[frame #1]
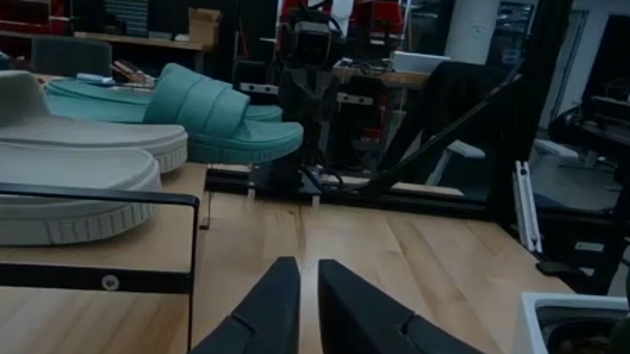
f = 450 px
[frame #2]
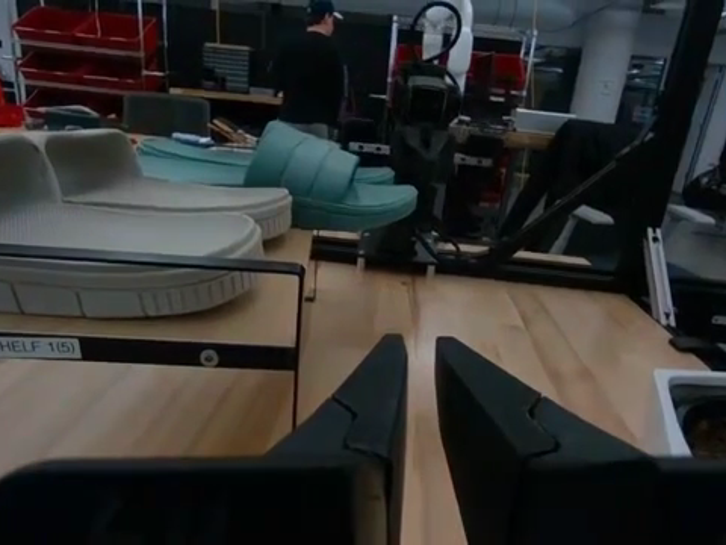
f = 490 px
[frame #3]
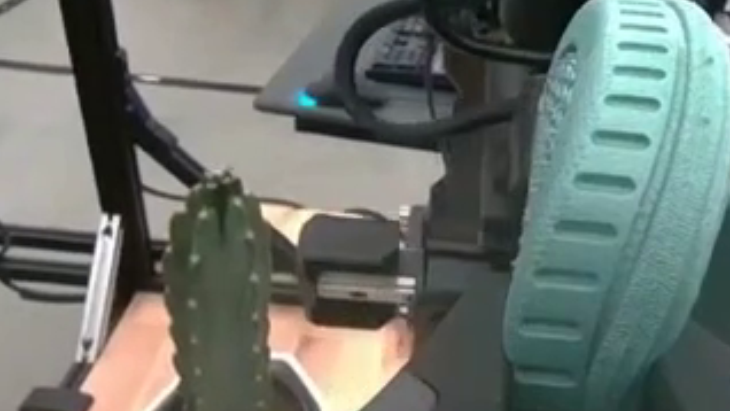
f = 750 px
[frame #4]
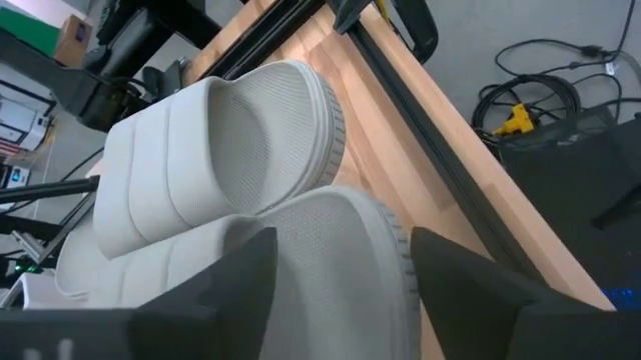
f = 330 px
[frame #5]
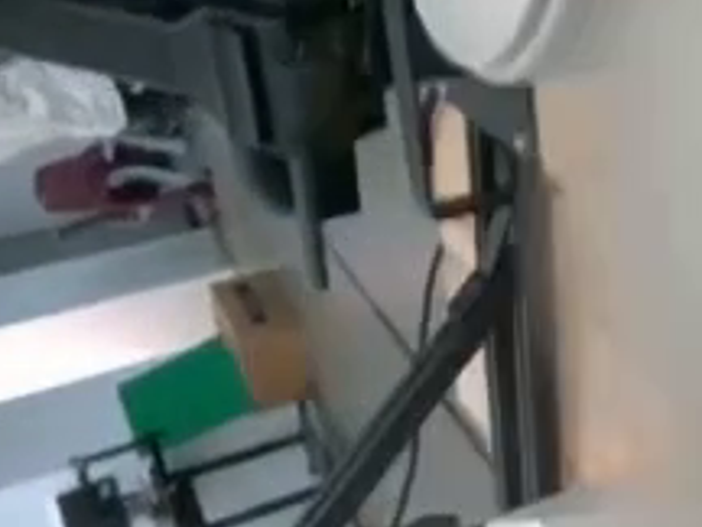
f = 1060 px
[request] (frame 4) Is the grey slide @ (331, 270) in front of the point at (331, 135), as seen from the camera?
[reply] Yes
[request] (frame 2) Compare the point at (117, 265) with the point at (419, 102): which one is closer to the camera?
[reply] The point at (117, 265)
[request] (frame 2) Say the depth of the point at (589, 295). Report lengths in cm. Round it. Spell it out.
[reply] Seventy-three centimetres
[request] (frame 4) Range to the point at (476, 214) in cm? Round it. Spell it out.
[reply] Twenty-four centimetres
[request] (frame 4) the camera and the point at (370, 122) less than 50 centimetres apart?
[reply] Yes
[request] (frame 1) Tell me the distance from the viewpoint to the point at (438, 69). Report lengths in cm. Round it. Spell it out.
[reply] Two hundred thirty-one centimetres
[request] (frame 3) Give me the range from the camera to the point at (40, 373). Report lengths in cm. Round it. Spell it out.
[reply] Two hundred seventeen centimetres
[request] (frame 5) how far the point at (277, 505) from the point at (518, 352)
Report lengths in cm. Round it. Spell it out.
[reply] Six hundred forty-nine centimetres
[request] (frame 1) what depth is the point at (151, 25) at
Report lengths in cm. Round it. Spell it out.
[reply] Four hundred forty-one centimetres
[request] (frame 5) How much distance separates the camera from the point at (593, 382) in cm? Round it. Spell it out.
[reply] Sixty-four centimetres
